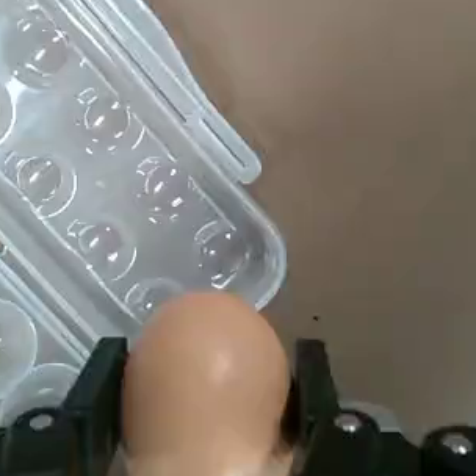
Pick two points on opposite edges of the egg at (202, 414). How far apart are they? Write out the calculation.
Actual span ≈ 3.6 cm
Endpoints: (122, 414), (282, 414)
Span in the image = 282 - 122 = 160 px
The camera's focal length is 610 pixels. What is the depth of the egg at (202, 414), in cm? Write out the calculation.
Distance = focal length × actual span / span in the image = 610 × 3.6 / 160 = 13.7 cm
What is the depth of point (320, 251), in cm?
33.9
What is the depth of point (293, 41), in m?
0.326
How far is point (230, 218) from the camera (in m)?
0.332
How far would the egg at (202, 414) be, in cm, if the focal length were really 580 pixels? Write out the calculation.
Distance = focal length × actual span / span in the image = 580 × 3.6 / 160 = 13.1 cm
